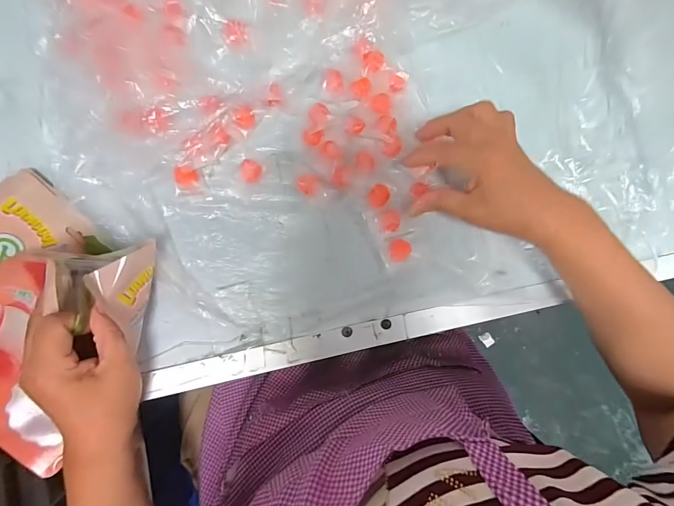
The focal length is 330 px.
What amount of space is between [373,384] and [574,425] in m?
1.018

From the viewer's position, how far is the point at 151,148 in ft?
0.961

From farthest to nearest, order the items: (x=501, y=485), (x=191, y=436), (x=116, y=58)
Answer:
(x=191, y=436) > (x=116, y=58) > (x=501, y=485)

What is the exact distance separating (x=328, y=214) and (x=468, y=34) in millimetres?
247

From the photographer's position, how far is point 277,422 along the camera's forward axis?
324mm

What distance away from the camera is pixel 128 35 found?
0.301m

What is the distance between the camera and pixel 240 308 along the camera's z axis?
0.323 m

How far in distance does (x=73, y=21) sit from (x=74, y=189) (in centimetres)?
14.1

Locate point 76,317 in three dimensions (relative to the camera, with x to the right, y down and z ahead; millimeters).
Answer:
(-198, 49, 255)

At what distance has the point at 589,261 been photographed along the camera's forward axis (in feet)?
0.860

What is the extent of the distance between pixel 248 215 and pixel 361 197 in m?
0.112

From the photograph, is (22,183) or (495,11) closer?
(22,183)

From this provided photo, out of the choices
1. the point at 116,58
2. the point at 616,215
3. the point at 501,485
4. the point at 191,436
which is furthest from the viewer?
the point at 191,436

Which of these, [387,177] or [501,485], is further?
[387,177]

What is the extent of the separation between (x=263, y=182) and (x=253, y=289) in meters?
0.106

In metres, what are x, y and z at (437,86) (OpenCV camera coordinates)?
(0.106, -0.176, 0.355)

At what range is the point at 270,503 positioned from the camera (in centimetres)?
22.5

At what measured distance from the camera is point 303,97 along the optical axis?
1.138 ft

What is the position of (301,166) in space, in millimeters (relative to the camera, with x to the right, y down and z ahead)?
(-36, -87, 337)

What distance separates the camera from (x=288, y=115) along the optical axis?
34.2 cm

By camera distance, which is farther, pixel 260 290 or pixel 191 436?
pixel 191 436

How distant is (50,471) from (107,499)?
7.8 cm

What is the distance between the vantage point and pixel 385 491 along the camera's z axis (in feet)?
0.674
